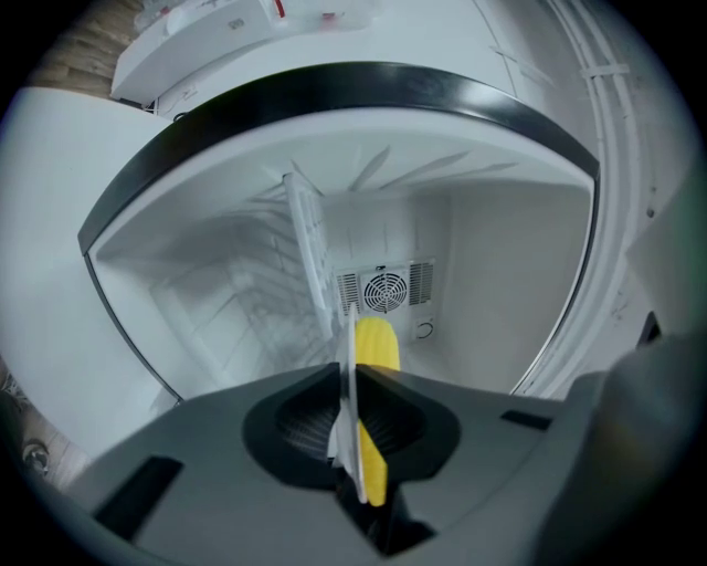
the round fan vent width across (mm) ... 84
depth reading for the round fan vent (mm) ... 309
